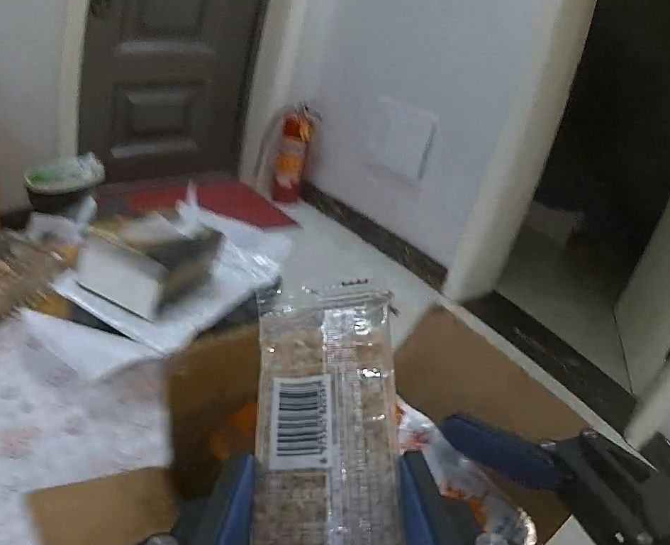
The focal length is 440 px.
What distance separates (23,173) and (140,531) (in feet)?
5.632

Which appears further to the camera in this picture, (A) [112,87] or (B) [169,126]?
(B) [169,126]

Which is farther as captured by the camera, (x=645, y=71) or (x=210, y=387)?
(x=645, y=71)

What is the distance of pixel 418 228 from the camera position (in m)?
1.726

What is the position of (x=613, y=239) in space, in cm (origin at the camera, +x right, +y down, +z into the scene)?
(182.6, -29.5, 244.6)

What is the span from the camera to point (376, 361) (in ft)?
0.431

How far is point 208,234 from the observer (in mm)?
472

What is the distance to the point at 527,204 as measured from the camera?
1639 millimetres

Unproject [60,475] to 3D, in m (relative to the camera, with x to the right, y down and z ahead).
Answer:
(-0.217, 0.149, 0.263)

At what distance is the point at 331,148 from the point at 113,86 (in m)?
1.043

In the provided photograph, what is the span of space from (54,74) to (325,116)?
121.1cm

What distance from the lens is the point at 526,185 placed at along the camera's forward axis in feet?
5.057

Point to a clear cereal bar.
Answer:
(328, 509)

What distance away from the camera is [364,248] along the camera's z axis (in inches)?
73.63

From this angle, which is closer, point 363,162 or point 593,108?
point 363,162

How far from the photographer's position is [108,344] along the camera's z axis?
34.9 centimetres

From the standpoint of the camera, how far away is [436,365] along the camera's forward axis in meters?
0.253

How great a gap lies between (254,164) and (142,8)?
1.009m
